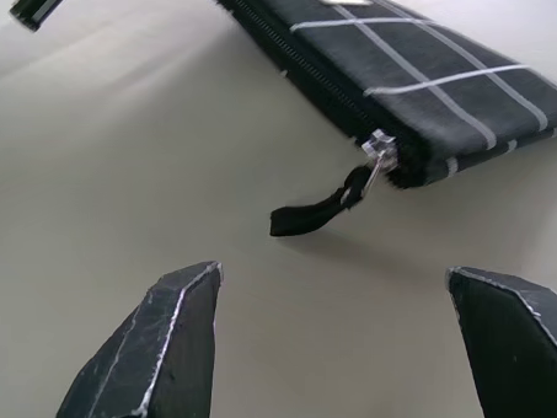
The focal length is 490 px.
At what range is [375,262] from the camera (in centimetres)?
16.7

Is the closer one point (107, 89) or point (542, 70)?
point (542, 70)

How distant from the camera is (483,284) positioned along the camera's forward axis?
0.084 meters

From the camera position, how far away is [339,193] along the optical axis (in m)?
0.184

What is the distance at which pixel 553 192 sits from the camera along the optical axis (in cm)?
17.9

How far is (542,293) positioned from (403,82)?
10.2 cm

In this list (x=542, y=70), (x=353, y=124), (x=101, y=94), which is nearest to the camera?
(x=353, y=124)

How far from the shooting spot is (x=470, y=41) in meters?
0.205

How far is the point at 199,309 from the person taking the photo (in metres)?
0.080

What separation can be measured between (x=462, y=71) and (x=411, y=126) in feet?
0.182

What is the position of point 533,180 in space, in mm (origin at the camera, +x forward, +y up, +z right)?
(184, 11, 99)

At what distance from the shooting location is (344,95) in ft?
0.498

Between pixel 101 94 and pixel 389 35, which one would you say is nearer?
pixel 389 35

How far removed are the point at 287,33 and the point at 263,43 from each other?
12mm

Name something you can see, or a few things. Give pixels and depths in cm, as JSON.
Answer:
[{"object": "grid pouch", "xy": [402, 78], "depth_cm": 16.2}]

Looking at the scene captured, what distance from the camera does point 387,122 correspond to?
0.143m

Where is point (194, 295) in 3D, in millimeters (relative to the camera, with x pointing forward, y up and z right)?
(79, -14, -14)

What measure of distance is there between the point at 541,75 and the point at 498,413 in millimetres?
164
